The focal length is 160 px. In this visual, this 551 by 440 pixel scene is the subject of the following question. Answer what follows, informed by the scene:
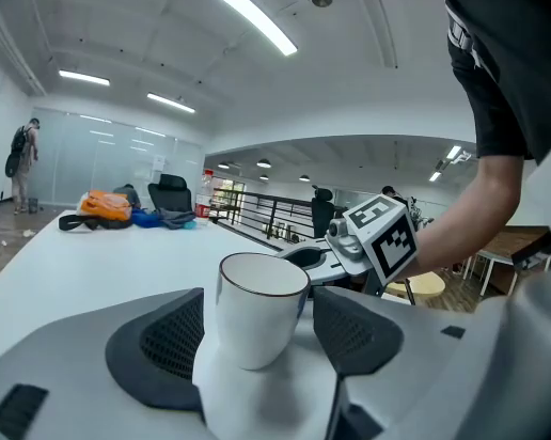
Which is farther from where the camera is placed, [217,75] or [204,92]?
[204,92]

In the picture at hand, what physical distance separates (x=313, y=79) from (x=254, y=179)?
3763 mm

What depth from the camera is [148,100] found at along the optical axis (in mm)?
2995

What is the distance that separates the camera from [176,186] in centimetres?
155.7

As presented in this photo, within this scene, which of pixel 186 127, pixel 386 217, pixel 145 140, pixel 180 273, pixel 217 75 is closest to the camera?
pixel 386 217

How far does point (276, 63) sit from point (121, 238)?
12.593 ft

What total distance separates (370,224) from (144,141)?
523.6cm

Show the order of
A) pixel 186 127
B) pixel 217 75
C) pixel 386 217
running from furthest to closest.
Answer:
pixel 186 127 → pixel 217 75 → pixel 386 217

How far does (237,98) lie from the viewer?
3618 millimetres

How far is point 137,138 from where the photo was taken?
121.73 inches

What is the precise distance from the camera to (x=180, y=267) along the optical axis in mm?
285

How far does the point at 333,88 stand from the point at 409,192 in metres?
3.854

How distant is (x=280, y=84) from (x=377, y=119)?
231.6 centimetres

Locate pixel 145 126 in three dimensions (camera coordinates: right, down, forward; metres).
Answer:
(-3.509, -2.532, 3.170)

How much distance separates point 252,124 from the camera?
3494 mm

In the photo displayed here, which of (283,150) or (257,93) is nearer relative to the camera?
(257,93)

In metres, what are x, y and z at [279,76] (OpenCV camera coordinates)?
(0.137, -3.112, 2.753)

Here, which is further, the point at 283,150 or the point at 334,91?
the point at 283,150

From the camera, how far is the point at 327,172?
5.128 metres

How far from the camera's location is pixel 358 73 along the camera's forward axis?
2.013 metres

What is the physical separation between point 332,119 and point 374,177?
10.420 feet

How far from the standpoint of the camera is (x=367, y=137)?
7.096 ft

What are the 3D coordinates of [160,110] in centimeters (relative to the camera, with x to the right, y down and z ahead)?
(-323.6, -311.3, 333.4)
